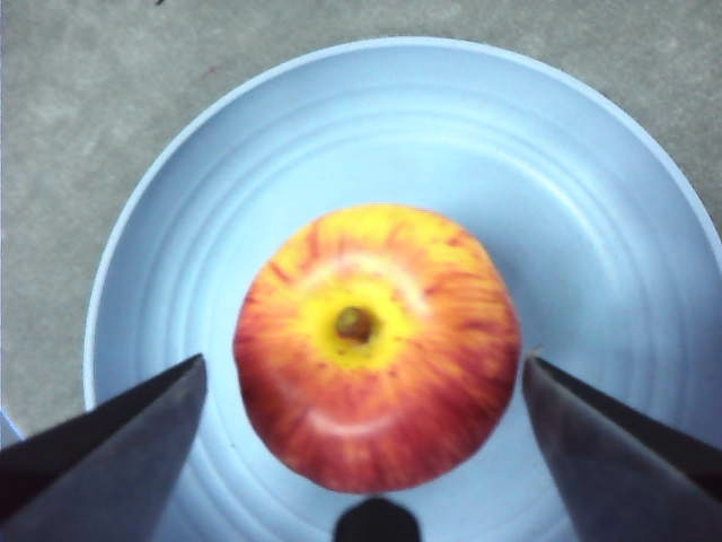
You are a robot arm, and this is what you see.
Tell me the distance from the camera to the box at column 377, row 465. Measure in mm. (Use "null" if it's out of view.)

null

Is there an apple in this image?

yes

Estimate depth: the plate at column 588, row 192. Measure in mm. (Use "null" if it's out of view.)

around 176 mm

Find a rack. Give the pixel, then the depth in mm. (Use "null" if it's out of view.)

null

